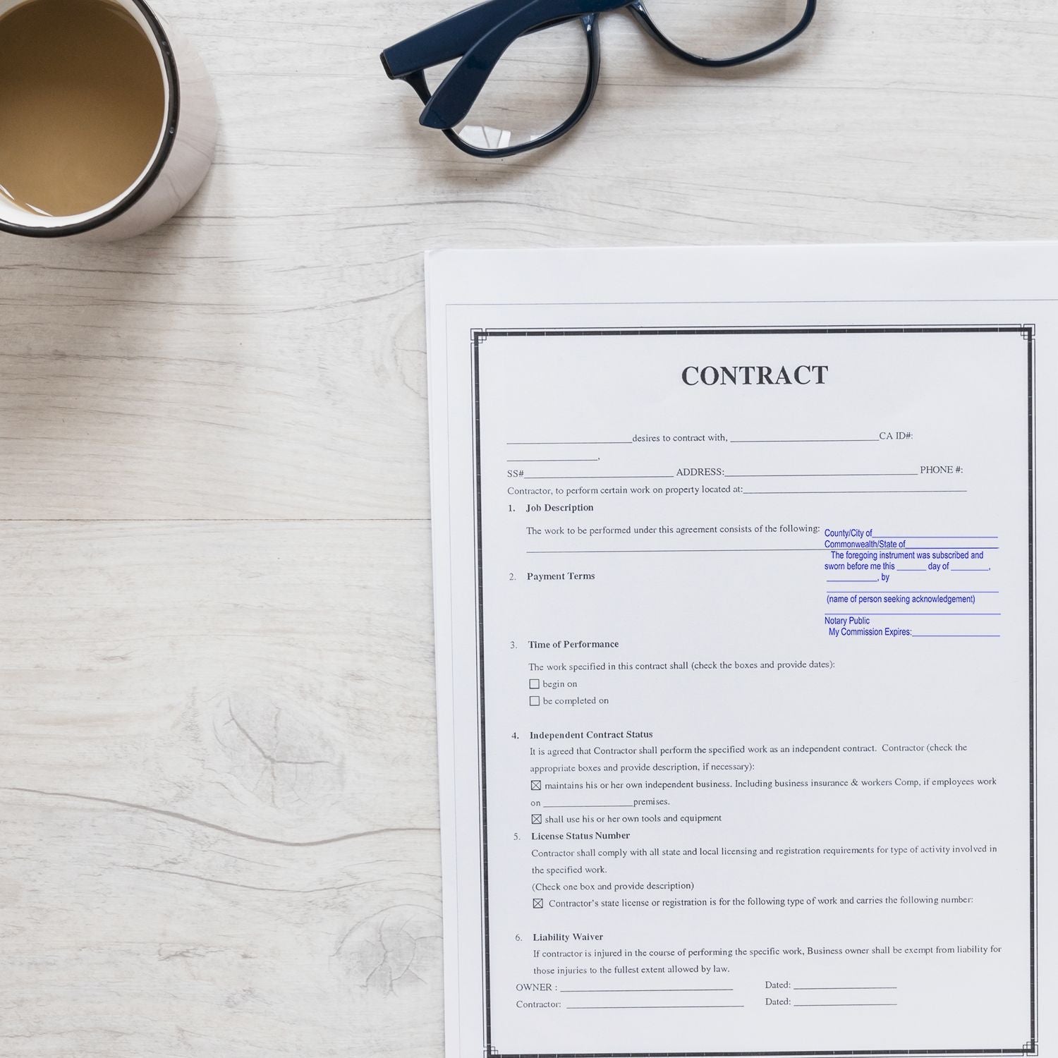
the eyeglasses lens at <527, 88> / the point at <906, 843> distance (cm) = 27
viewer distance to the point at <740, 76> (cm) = 34
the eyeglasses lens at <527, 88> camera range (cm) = 34
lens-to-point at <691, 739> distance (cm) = 35
